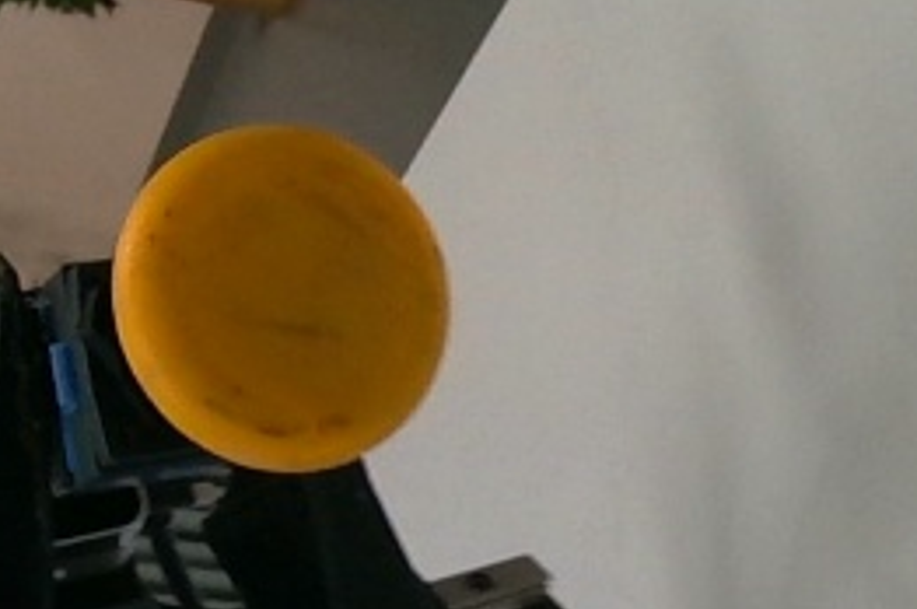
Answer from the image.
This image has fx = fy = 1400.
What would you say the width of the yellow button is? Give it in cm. 4.0 cm or so.
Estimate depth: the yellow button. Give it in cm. About 16.8 cm from the camera.
